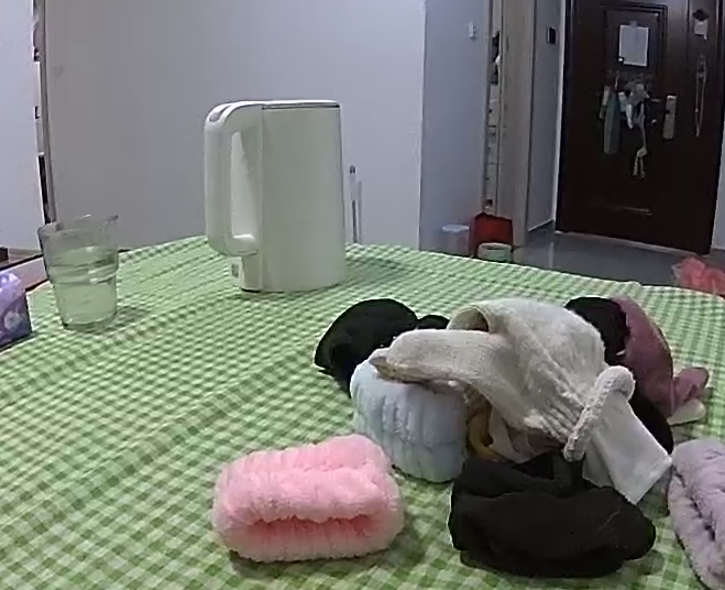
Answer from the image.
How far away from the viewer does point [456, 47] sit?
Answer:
3.24 m
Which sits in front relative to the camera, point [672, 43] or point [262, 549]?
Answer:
Point [262, 549]
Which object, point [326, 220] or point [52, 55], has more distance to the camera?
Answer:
Point [52, 55]
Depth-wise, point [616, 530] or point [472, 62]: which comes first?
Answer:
Point [616, 530]
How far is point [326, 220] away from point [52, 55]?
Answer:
4.11 m
